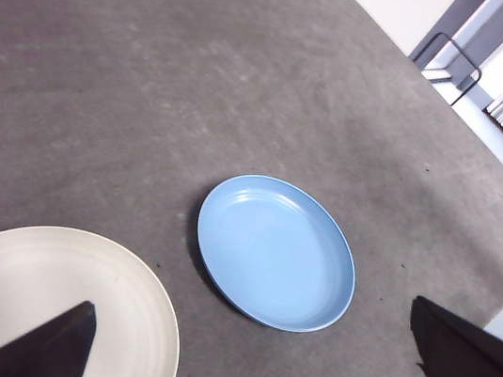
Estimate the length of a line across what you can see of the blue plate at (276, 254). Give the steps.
Actual span: about 19.7 cm
Edge pixels: (212, 190), (338, 317)
Span in the image = sqrt((338 - 212)^2 + (317 - 190)^2) = 179 px
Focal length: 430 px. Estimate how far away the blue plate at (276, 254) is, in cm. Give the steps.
Depth = focal length * actual span / span in the image = 430 * 19.7 / 179 = 47.3 cm
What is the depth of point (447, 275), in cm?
63.2
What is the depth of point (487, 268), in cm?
69.0
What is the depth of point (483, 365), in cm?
8.8
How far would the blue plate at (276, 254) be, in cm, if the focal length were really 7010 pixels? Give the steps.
Depth = focal length * actual span / span in the image = 7010 * 19.7 / 179 = 771.5 cm
